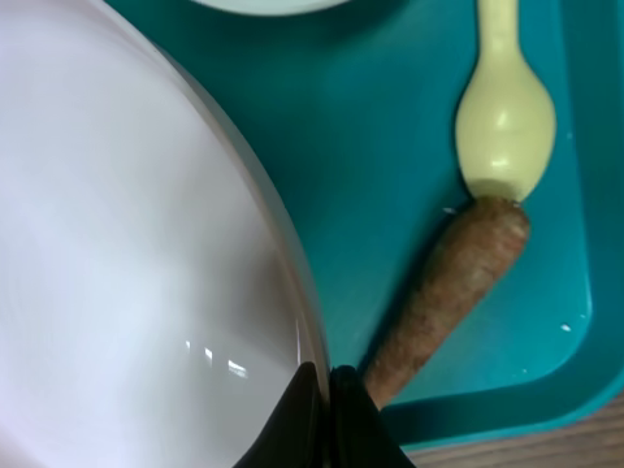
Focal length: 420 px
[request] What's the camera depth reading for the point at (x=450, y=306)?
[reply] Approximately 15.3 centimeters.
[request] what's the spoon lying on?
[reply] a teal tray
[request] Less than 7.1 centimeters from the camera: is that where the surface at (x=417, y=317) is? Return a boolean.
[reply] False
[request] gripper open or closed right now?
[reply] closed, at the dish rim
[request] 7.6 centimeters: is the surface at (x=464, y=333) farther than that from the camera? Return a boolean.
[reply] True
[request] need distance the point at (x=450, y=306) to the yellow spoon at (x=506, y=117)
[reply] Approximately 6.9 centimeters.
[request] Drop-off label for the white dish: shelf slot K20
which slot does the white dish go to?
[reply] K20
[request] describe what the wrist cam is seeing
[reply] A large white dish fills the left side, with the black gripper fingers at its rim. To the right is a teal tray with a pale yellow spoon and a brown sausage-shaped item touching its tip. Part of another white item shows at the top edge.
